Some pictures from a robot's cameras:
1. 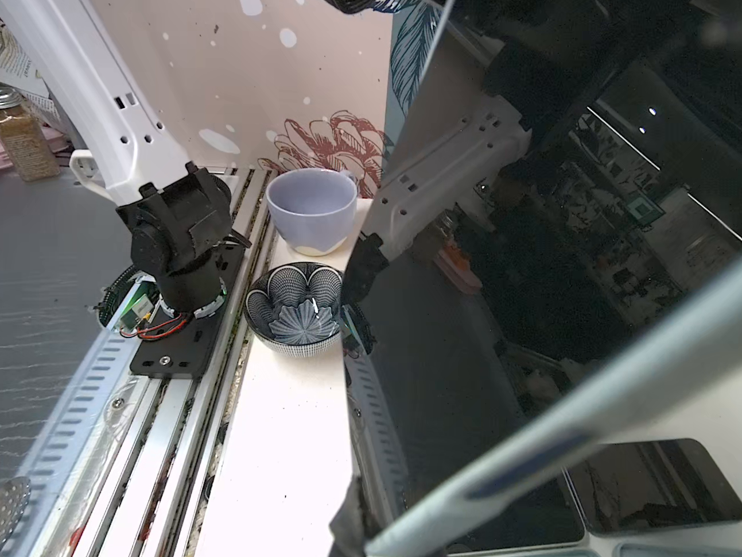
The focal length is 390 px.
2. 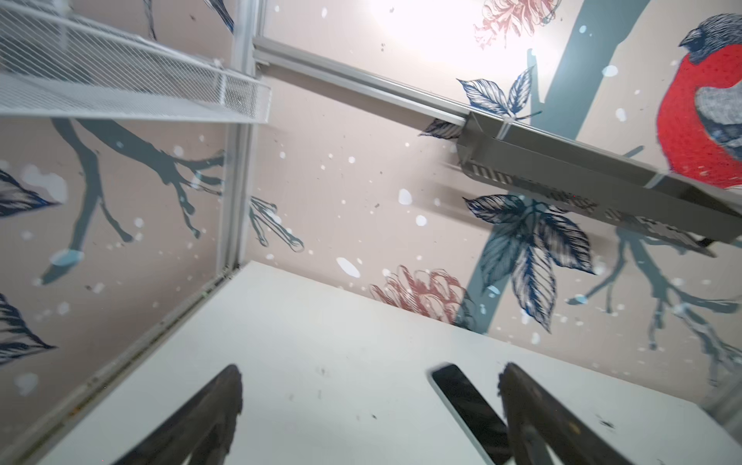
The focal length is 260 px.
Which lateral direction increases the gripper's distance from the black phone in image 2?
left
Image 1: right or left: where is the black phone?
right
